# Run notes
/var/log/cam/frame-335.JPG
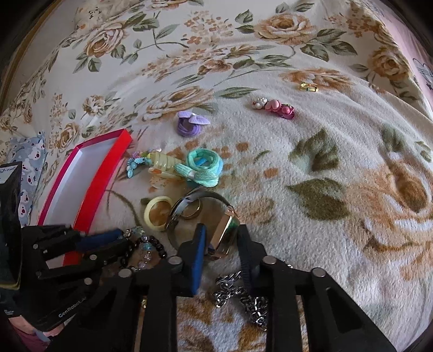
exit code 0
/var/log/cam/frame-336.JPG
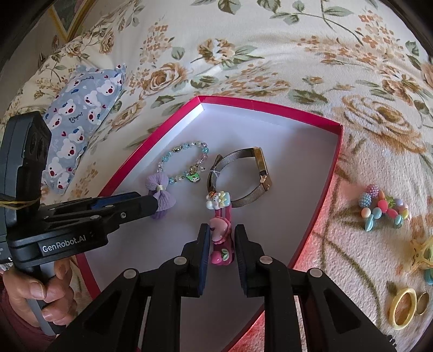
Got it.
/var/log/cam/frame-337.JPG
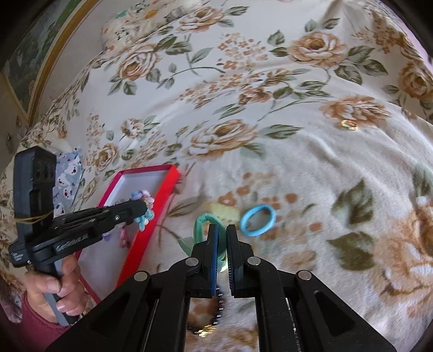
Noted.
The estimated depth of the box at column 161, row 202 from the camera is 271 mm.
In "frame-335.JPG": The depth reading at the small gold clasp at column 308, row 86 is 205 mm.
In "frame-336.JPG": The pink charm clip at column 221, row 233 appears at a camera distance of 118 mm.
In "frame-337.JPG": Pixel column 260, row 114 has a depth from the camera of 308 mm.
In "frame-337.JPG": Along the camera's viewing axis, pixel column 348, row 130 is 190 mm out.
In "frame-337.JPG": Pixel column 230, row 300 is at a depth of 135 mm.
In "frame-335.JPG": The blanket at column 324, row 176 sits 125 mm from the camera.
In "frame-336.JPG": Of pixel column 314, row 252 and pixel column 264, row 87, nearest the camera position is pixel column 314, row 252.
